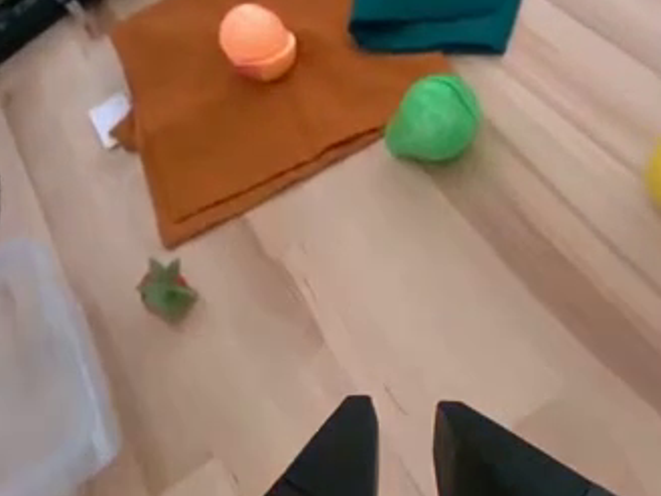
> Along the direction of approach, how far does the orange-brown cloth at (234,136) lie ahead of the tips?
0.407 metres
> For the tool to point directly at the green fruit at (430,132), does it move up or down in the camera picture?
up
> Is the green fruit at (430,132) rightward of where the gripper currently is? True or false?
true
